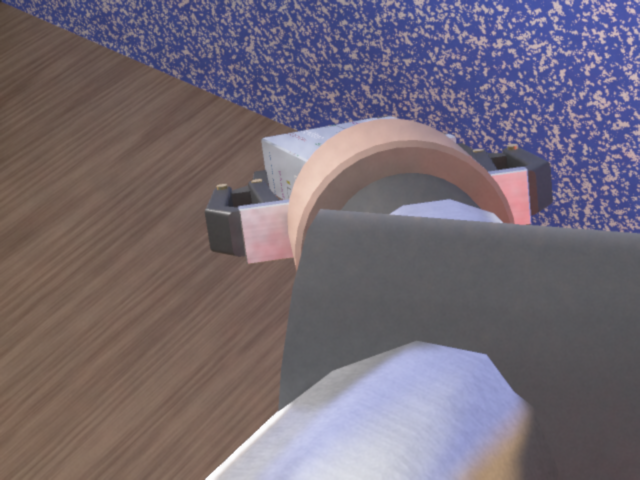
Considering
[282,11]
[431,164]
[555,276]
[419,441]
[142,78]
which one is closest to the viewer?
[419,441]

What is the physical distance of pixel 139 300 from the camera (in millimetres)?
653

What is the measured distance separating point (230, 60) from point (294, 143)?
247 mm

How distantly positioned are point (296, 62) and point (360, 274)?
494 millimetres

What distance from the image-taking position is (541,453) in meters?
0.228

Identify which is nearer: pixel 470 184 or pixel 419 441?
pixel 419 441

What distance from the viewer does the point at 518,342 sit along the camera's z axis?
234 millimetres

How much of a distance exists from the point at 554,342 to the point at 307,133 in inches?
13.28

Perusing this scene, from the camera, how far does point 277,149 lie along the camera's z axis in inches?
21.11

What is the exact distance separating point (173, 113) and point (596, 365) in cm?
58.8

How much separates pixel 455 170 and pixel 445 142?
0.55 inches

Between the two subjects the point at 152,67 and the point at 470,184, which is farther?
the point at 152,67

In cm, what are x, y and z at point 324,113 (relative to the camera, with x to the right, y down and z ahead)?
(0.3, -8.2, 73.6)

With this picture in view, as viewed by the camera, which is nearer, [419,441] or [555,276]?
[419,441]

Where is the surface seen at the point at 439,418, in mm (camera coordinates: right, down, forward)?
(23, 34, 217)

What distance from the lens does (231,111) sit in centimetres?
78.4

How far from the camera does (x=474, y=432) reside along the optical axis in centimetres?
21.9

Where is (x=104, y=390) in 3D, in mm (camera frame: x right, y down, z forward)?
(-115, 81, 605)

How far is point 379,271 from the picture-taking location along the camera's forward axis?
24.6 centimetres

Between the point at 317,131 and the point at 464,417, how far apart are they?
352mm

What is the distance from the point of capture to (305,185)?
1.325 ft

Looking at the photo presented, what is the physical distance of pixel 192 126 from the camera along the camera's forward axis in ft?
2.536

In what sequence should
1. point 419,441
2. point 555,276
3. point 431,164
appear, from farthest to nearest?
point 431,164 → point 555,276 → point 419,441
